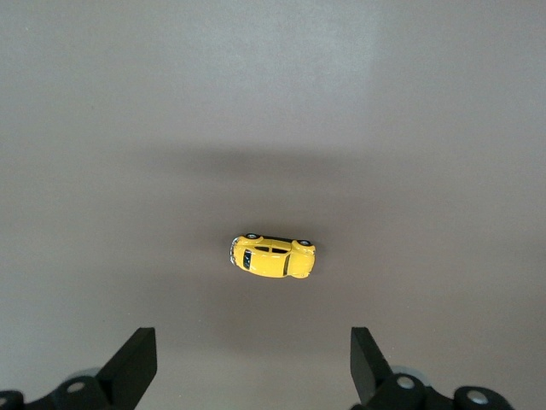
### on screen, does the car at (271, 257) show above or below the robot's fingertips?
above

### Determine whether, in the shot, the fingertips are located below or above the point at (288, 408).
above

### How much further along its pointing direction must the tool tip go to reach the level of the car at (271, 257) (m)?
0.241

